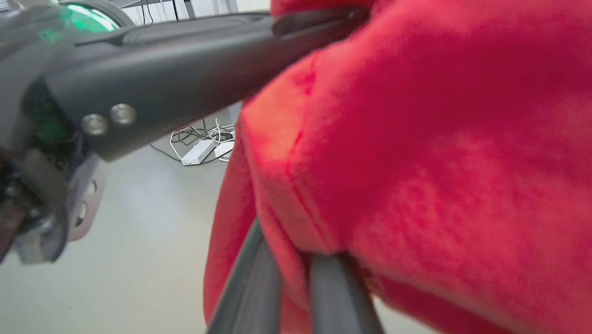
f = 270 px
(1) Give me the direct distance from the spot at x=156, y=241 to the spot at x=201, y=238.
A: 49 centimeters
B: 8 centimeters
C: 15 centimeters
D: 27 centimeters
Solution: C
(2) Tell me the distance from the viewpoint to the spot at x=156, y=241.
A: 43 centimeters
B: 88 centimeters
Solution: B
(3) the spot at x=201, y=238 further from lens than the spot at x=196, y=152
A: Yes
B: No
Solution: B
